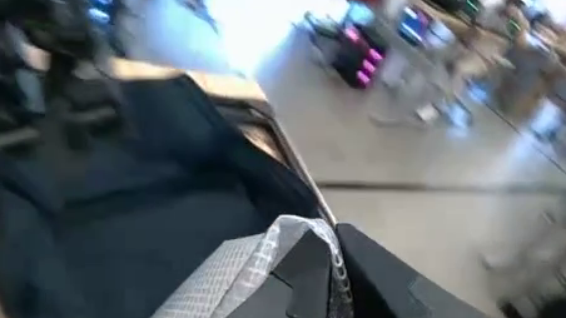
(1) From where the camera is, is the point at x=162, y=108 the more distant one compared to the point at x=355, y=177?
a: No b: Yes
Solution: a
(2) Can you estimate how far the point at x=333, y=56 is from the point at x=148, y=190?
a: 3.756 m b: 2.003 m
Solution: a
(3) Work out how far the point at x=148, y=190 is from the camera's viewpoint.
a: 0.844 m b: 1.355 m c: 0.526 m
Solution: c
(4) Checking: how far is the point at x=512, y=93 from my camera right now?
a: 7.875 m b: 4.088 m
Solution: b
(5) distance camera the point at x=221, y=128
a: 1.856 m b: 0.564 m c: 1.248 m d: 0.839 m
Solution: b
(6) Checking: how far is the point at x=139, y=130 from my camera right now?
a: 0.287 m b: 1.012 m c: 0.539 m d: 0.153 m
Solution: c
